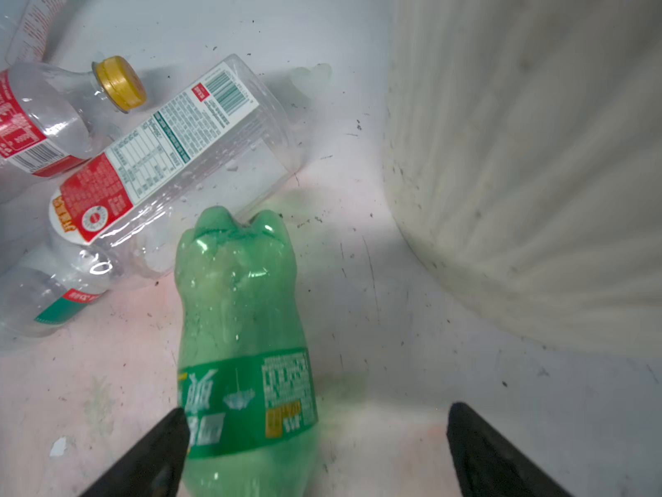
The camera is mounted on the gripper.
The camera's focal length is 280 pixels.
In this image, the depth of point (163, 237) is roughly 16 centimeters.
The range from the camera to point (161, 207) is 14 centimeters.
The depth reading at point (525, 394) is 15 centimeters.
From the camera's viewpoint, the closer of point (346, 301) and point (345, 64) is point (346, 301).
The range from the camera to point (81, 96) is 19 centimeters.
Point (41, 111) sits 17 centimeters from the camera.
